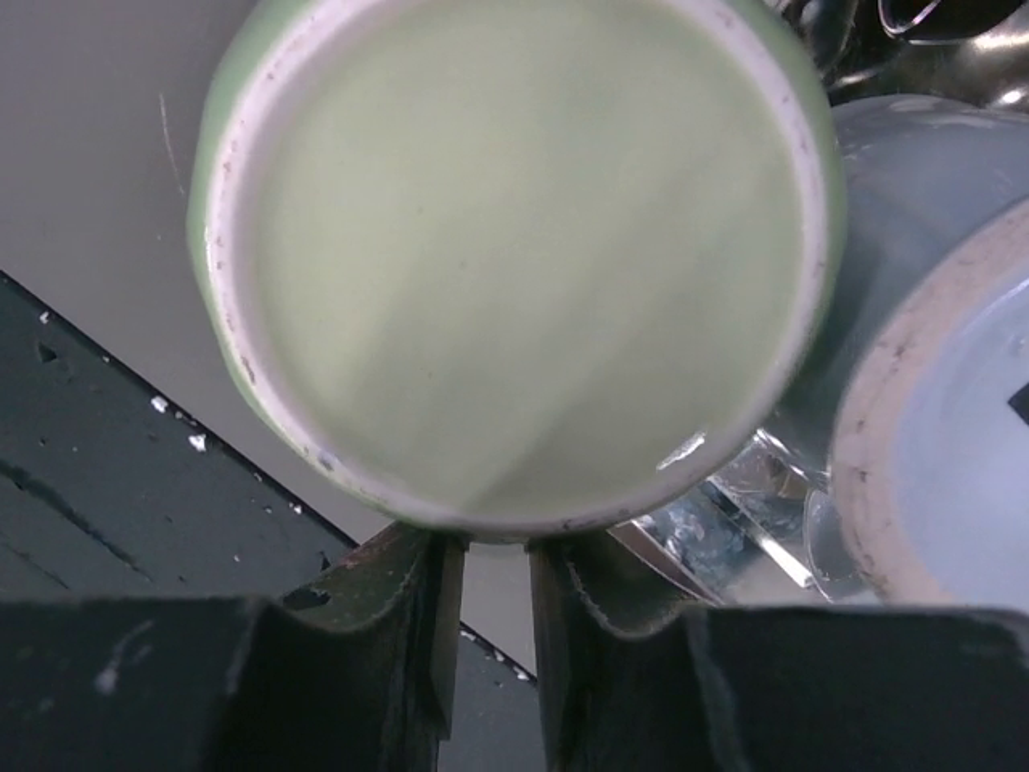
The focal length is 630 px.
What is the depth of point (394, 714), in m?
0.061
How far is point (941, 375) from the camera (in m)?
0.069
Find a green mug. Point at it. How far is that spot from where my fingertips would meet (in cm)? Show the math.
Where the fingertips would meet: pixel (498, 477), depth ≈ 14.9 cm
Green mug: pixel (516, 245), depth ≈ 7.4 cm
Forward = object depth − fingertip depth = 7.4 − 14.9 = -7.5 cm
Right of the fingertips ≈ 0.4 cm
Down from the fingertips ≈ -3.7 cm
Total distance = √(forward² + right² + down²) = √((-7.5)² + 0.4² + (-3.7)²) = 8.4 cm
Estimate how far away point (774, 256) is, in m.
0.074
